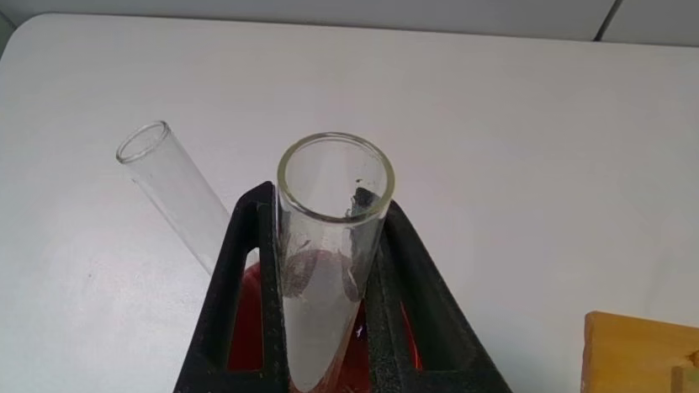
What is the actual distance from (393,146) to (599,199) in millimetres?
111

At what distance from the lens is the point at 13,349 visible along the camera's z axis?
290 millimetres

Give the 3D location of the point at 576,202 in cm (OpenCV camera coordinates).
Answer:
(11.7, 0.4, 30.5)

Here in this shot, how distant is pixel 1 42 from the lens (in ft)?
1.43

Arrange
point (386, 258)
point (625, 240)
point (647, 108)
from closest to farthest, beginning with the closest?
point (386, 258) < point (625, 240) < point (647, 108)

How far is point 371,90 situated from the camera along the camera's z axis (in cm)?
33.9

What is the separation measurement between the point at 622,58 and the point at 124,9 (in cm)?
31.6

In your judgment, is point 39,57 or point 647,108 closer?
point 647,108

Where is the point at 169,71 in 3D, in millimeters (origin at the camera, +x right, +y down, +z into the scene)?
(-121, -84, 355)

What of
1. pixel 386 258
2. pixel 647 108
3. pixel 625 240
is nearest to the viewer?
pixel 386 258

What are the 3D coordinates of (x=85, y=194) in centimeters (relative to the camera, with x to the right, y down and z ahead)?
(-16.8, -0.1, 32.5)

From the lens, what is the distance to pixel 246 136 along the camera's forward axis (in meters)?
0.33

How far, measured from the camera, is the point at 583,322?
0.28 metres

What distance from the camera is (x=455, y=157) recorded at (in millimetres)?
319

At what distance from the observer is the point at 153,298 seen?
0.30 meters

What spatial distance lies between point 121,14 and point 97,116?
83 mm

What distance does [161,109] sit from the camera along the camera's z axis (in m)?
0.34

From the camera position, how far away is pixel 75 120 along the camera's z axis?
346 millimetres

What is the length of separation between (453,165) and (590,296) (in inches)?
3.77

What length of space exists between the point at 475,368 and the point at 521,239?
0.23 metres

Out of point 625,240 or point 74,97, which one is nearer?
point 625,240

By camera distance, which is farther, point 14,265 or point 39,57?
point 39,57

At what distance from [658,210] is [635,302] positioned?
5.1 centimetres
